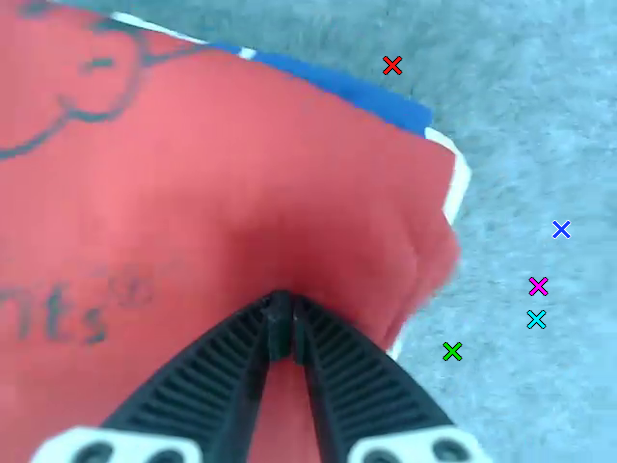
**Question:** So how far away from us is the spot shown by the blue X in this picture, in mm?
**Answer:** About 236 mm.

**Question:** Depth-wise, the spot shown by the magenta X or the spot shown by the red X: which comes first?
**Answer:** The spot shown by the red X.

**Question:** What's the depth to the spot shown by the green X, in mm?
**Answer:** About 228 mm.

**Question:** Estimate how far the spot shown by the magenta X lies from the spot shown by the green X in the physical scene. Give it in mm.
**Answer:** About 59 mm.

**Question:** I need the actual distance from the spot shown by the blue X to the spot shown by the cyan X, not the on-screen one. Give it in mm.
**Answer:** About 51 mm.

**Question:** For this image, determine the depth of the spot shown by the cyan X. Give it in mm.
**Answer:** About 238 mm.

